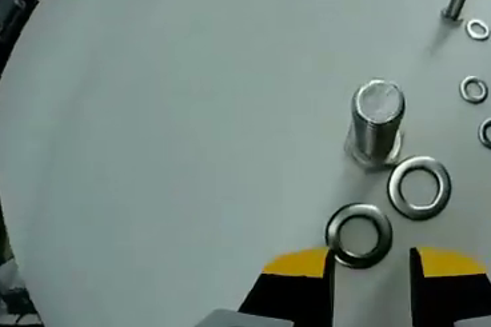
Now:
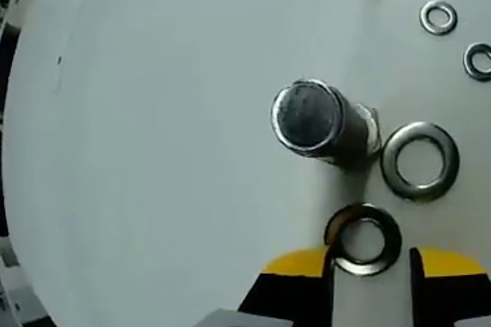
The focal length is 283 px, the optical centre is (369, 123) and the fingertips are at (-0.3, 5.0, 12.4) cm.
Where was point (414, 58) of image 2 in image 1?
[443, 112]
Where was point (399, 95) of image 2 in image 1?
[422, 134]
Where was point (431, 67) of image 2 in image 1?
[453, 123]
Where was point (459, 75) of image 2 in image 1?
[472, 137]
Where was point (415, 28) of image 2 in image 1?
[453, 91]
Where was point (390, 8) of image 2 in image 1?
[439, 69]
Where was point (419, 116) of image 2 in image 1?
[431, 154]
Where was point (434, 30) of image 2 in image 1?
[467, 97]
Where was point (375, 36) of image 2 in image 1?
[422, 84]
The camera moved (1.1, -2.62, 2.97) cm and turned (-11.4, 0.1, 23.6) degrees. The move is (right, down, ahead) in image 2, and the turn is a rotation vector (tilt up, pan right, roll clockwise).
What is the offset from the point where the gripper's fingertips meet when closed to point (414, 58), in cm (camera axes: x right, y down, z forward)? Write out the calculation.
Match in image 1: (443, 112)
Lens distortion: small
Corrected for the turn = (443, 112) rotated by (11.4, -0.1, -23.6) degrees = (423, 26)
Shift in y = 26 - 58 = -32 px
Pixels from centre = 26 - 123 = -97 px
Depth = (focal length · move down - pixels from centre · move ahead) / shift = (283 · (-2.62) - (-97) · 2.97) / (-32) = (-741.46 - (-288.09)) / (-32) = -453.37 / (-32) = 14.2 cm
Right of the camera = (x - centre x) · depth / focal length = (414 - 369) · 14.2 / 283 = 2.3 cm
Down from the camera = (y - centre y) · depth / focal length = (58 - 123) · 14.2 / 283 = -3.3 cm
From the fingertips = (right, down, depth) - fingertips = (2.3, -3.3, 14.2) - (-0.3, 5.0, 12.4) = (2.6, -8.3, 1.8) cm
Between the fingers? no
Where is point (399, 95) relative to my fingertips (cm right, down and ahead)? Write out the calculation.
Match in image 1: (422, 134)
Lens distortion: small
Corrected for the turn = (422, 134) rotated by (11.4, -0.1, -23.6) degrees = (411, 56)
Shift in y = 56 - 95 = -39 px
Pixels from centre = 56 - 123 = -67 px
Depth = (focal length · move down - pixels from centre · move ahead) / shift = (283 · (-2.62) - (-67) · 2.97) / (-39) = (-741.46 - (-198.99)) / (-39) = -542.47 / (-39) = 13.9 cm
Right of the camera = (x - centre x) · depth / focal length = (399 - 369) · 13.9 / 283 = 1.5 cm
Down from the camera = (y - centre y) · depth / focal length = (95 - 123) · 13.9 / 283 = -1.4 cm
From the fingertips = (right, down, depth) - fingertips = (1.5, -1.4, 13.9) - (-0.3, 5.0, 12.4) = (1.8, -6.4, 1.5) cm
Between the fingers? no
